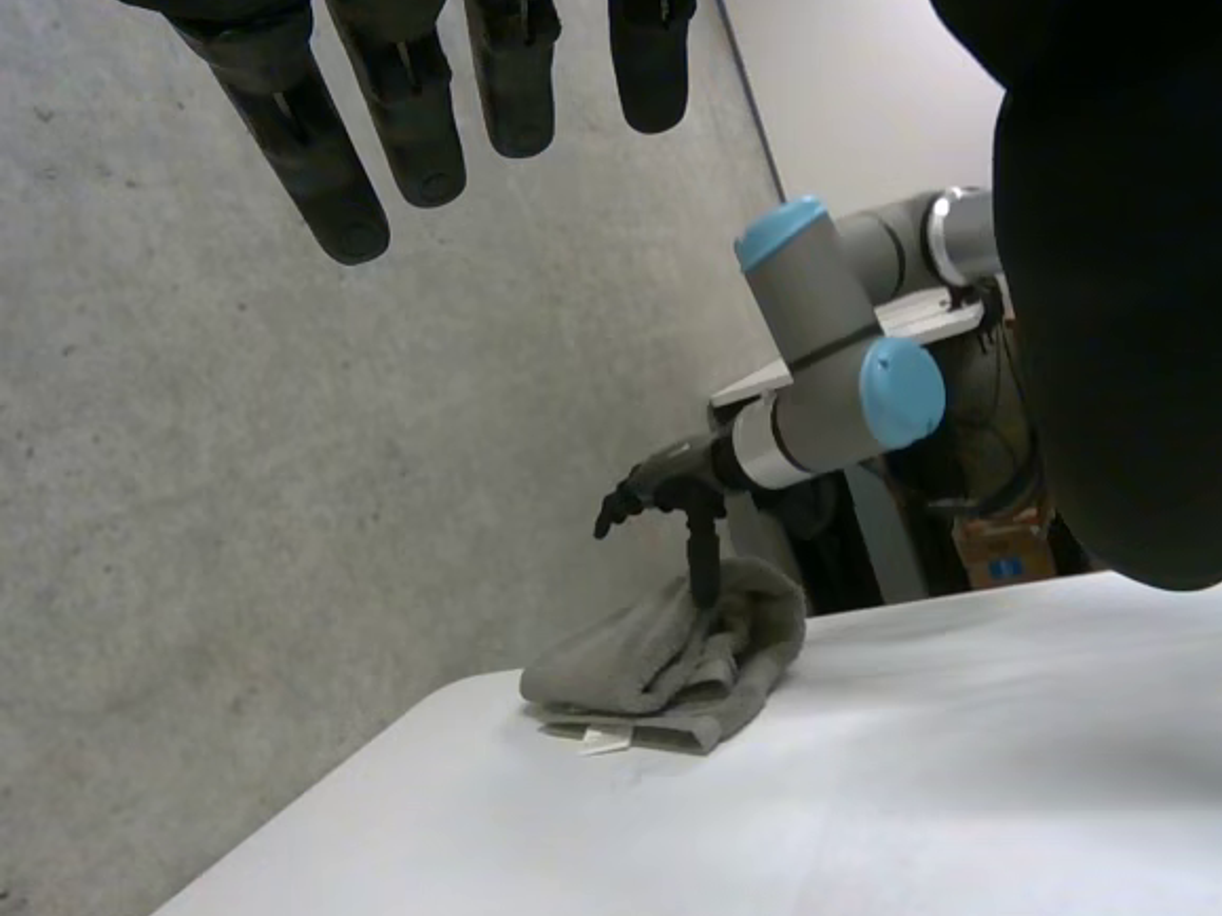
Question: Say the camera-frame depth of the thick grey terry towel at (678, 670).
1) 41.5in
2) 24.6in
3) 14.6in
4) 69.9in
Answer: 2)

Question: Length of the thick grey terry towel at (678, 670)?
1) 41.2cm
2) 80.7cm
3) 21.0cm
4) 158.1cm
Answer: 3)

